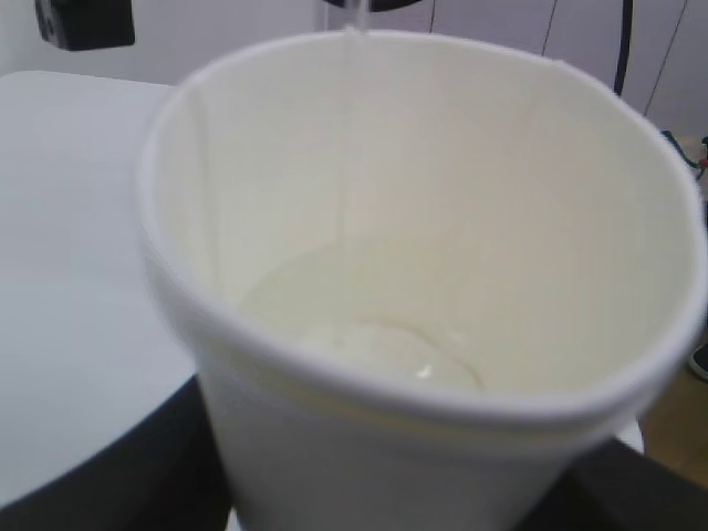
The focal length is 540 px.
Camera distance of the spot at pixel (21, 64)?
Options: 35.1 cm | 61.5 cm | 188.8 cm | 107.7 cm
61.5 cm
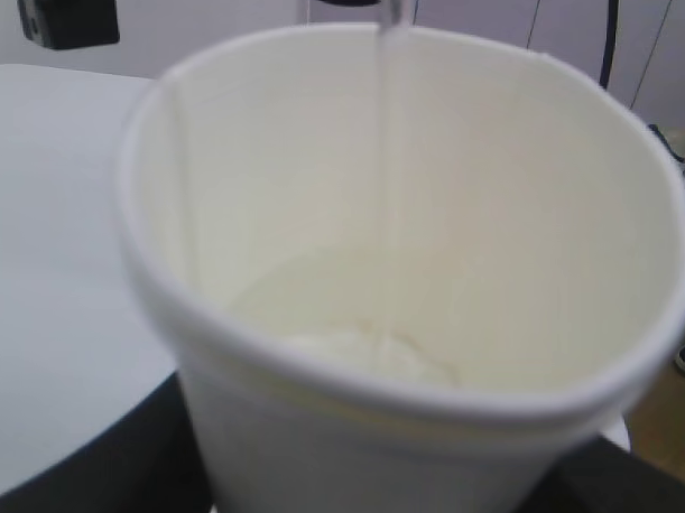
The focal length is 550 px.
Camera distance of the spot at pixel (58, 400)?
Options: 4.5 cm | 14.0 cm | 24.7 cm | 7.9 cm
24.7 cm
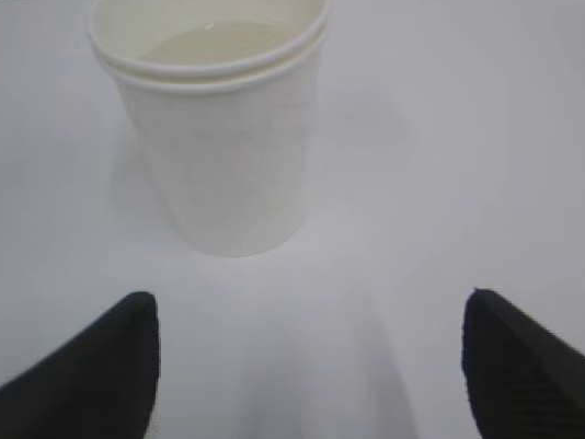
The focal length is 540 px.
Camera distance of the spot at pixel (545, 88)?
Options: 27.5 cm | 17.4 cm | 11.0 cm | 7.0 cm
27.5 cm
